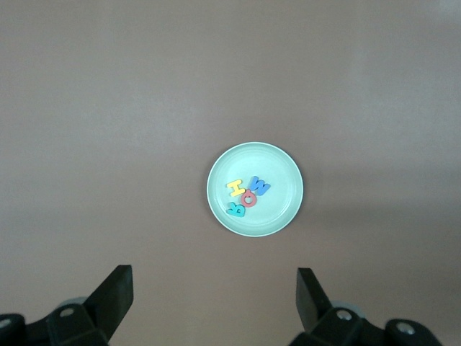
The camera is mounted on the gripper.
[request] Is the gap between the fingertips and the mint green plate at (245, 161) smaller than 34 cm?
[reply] no
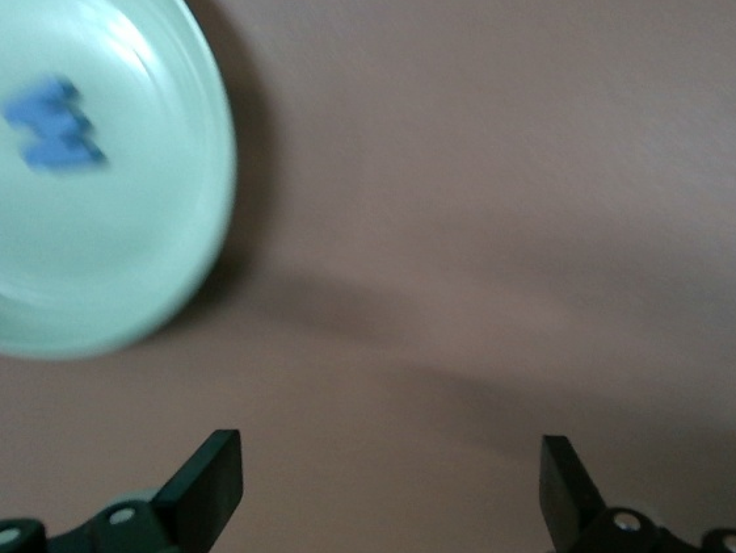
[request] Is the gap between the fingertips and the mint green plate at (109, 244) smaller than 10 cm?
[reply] no
